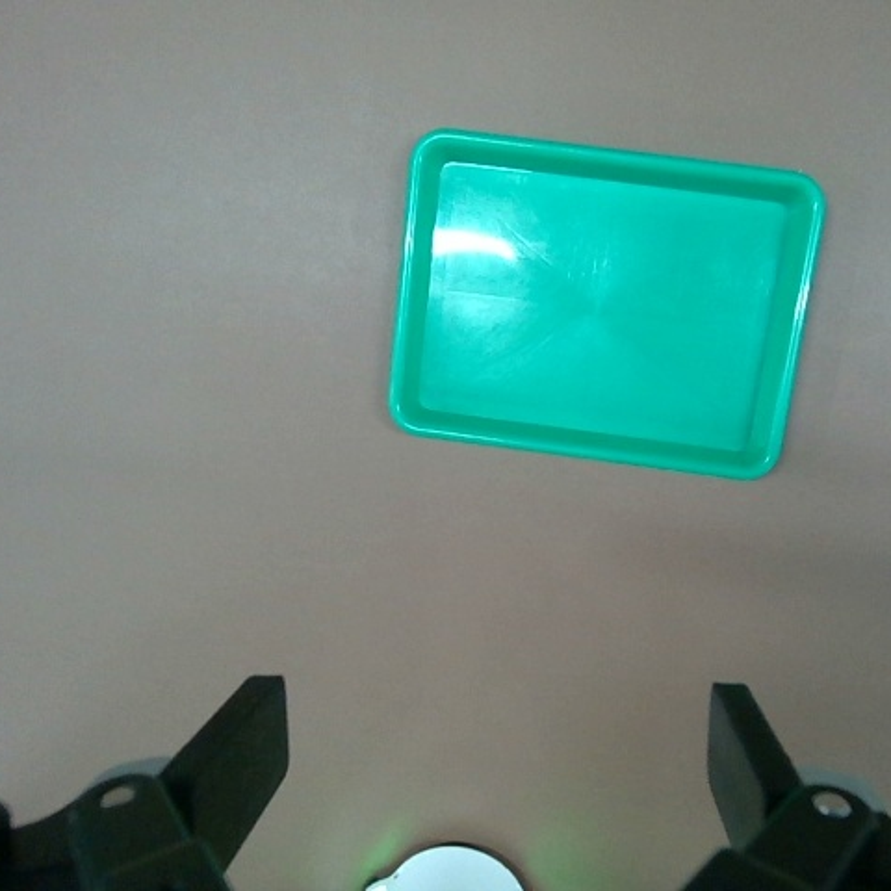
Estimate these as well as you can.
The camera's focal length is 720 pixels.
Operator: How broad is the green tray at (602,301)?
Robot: I'd estimate 33.7cm.
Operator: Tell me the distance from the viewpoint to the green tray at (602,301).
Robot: Maybe 61.8cm.
